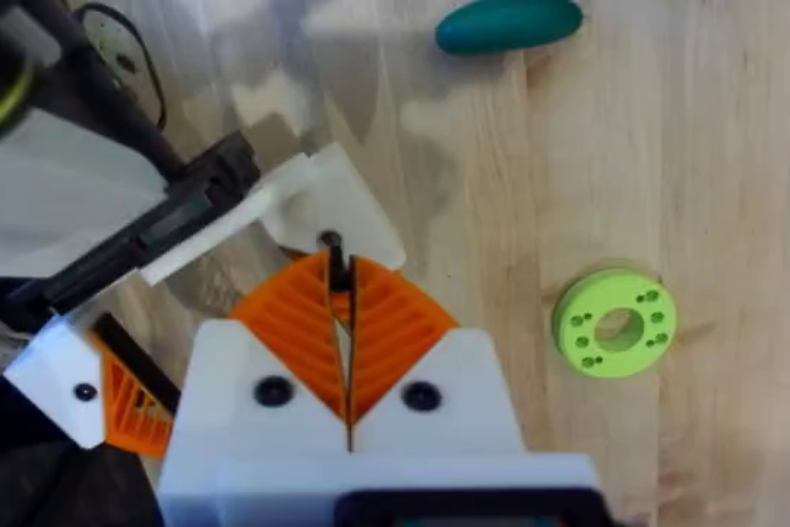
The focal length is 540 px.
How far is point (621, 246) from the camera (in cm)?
40.4
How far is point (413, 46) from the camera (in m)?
0.354
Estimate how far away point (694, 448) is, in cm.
47.0
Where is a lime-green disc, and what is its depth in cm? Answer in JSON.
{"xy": [615, 353], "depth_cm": 41.2}
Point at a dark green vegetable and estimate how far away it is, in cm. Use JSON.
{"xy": [495, 27], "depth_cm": 32.2}
